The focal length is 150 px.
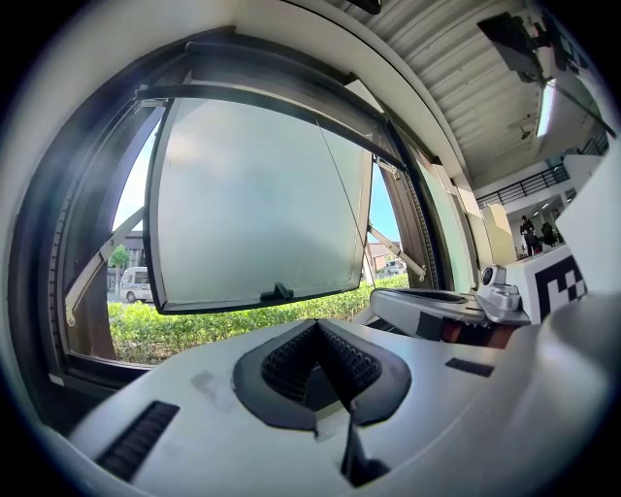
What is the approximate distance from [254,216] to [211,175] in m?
0.18

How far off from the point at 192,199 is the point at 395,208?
710 mm

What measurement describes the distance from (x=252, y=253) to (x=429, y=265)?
1.905ft

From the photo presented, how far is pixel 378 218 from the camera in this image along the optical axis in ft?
1.98

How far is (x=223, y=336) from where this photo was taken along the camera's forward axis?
89.2cm

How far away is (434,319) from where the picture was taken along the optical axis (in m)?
0.08

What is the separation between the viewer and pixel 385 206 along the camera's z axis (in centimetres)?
58.3

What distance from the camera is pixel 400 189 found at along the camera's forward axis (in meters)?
0.50

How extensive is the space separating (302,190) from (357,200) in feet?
0.90

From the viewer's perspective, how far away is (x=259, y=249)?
46.5 cm

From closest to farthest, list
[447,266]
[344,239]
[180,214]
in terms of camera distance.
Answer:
[180,214], [447,266], [344,239]

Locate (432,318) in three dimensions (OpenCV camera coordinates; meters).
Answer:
(0.087, 0.052, 0.083)

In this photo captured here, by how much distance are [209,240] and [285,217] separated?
0.26 meters

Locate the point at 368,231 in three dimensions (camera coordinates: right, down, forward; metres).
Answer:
(0.248, -0.074, 0.636)

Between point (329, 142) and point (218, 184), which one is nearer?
point (218, 184)

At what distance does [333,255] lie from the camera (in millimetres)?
620

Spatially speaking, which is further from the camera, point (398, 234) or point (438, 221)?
point (398, 234)

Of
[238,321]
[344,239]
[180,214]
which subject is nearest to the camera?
[180,214]

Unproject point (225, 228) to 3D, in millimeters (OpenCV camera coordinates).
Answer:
(-265, -58, 402)

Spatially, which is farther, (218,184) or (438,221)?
(438,221)

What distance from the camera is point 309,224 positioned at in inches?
21.33

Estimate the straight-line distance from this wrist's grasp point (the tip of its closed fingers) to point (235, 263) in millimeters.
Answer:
410

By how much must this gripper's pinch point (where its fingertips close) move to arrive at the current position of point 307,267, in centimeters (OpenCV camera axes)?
(-3.2, 2.3, 45.3)

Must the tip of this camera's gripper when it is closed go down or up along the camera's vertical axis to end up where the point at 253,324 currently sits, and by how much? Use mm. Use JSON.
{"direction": "down", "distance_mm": 539}

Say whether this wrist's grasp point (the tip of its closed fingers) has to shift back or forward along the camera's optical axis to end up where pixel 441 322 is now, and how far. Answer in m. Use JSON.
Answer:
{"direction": "back", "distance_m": 0.033}

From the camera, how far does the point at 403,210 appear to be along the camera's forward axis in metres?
0.51

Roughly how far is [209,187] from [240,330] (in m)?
1.03
